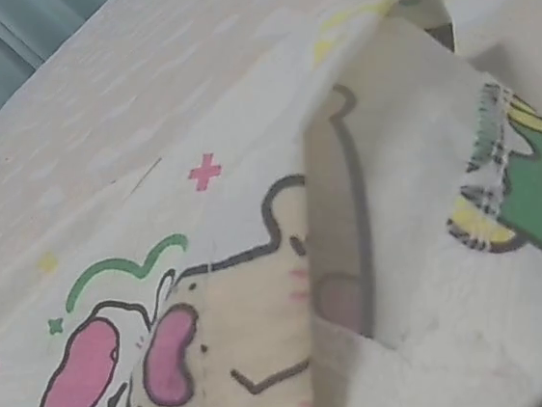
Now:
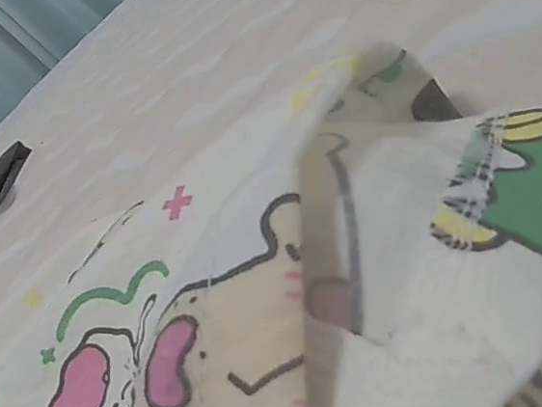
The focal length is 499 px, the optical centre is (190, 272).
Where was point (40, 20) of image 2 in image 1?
[25, 22]
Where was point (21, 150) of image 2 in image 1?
out of view
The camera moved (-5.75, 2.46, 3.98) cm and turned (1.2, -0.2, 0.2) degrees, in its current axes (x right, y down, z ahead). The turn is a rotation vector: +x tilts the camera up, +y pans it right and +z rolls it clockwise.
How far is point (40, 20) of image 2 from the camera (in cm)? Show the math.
Same point in image 1: (25, 22)
Lens distortion: too large to triangulate
Depth by eye ≈ 152.3 cm
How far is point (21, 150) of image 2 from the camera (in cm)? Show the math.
Same point in image 1: out of view, so can't triangulate
Depth by eye ≈ 60.3 cm
